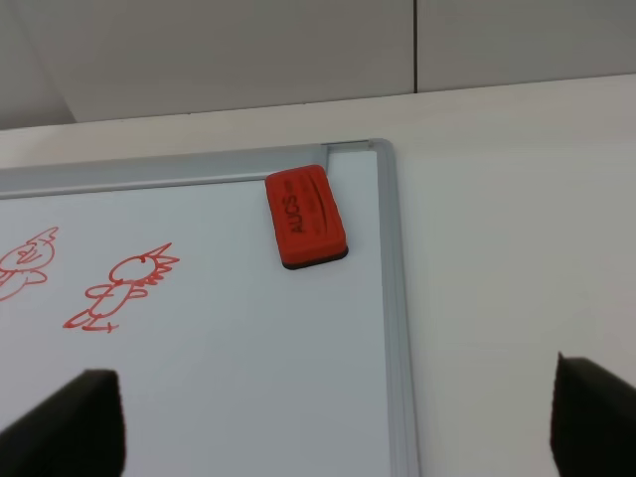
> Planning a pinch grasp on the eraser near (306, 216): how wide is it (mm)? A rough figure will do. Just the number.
56
